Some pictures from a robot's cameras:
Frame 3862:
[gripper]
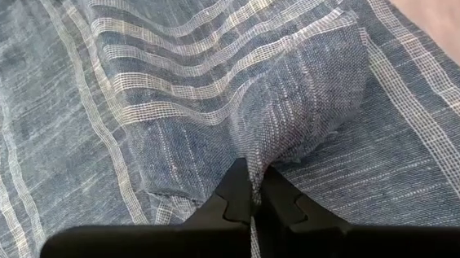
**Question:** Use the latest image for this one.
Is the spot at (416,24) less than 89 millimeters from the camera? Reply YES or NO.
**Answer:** NO.

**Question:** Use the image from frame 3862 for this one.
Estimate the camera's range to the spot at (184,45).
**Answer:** About 161 millimeters from the camera.

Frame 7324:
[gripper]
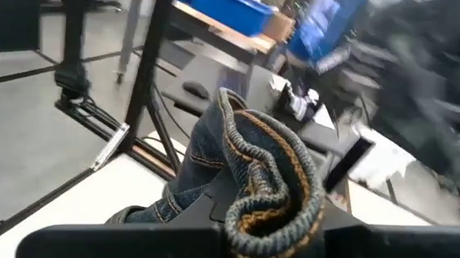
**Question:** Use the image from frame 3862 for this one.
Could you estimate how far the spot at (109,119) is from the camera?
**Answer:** Somewhere near 164 millimeters.

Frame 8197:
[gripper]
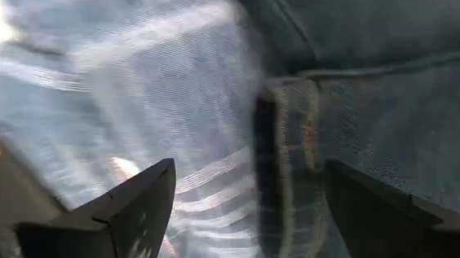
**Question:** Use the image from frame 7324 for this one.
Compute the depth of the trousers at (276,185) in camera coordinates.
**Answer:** Approximately 83 millimeters.

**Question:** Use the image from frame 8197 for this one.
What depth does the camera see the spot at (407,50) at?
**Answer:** The spot at (407,50) sits about 113 millimeters away.

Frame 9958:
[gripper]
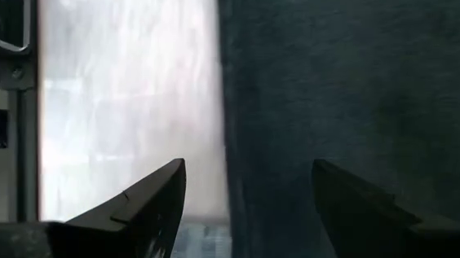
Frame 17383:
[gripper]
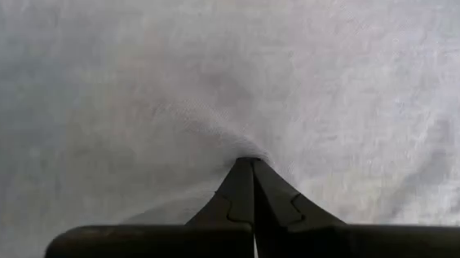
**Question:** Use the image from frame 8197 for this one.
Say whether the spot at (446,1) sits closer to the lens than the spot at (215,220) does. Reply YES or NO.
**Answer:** YES.

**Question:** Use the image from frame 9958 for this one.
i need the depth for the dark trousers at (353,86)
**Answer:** That's 142 millimeters.

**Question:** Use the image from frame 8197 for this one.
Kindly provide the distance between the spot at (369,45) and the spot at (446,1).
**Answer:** Close to 34 millimeters.

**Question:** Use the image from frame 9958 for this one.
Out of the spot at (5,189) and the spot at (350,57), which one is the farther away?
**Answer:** Farther: the spot at (5,189)

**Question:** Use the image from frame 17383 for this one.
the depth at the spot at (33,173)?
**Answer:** Somewhere near 91 millimeters.

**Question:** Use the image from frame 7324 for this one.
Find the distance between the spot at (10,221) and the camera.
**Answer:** Somewhere near 535 millimeters.

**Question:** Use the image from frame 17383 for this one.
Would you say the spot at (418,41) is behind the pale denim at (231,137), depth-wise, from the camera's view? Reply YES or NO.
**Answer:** YES.

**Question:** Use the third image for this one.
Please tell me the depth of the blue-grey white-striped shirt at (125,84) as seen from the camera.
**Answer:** Roughly 123 millimeters from the viewpoint.

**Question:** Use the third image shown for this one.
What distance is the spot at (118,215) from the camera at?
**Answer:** 61 millimeters or so.

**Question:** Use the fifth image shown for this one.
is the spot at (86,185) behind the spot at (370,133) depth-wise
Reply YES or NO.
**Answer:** NO.

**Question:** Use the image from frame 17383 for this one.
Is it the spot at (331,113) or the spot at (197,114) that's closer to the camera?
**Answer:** The spot at (197,114) is closer.

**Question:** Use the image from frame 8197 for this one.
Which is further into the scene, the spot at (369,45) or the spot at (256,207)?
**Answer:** The spot at (256,207), it's more distant.

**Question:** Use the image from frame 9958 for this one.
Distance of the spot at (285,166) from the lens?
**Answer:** 143 millimeters, roughly.

